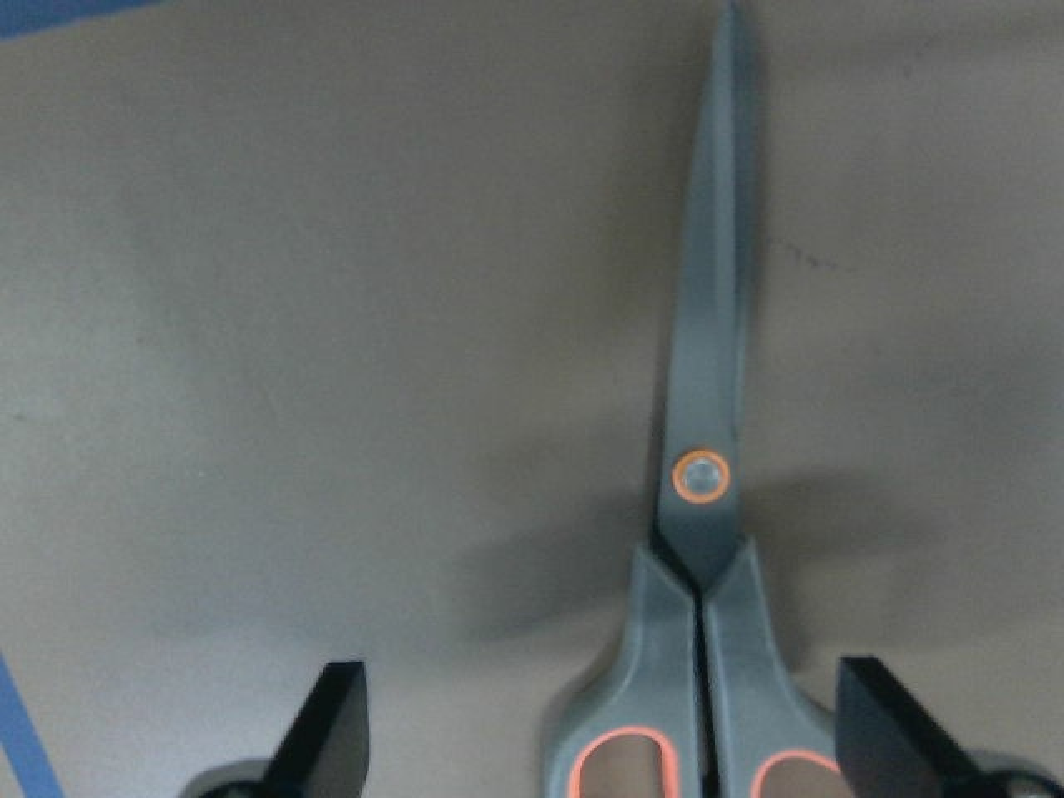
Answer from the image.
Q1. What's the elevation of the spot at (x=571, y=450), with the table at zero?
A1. Its height is 0.0 cm.

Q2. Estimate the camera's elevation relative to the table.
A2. The camera is at 14.4 cm.

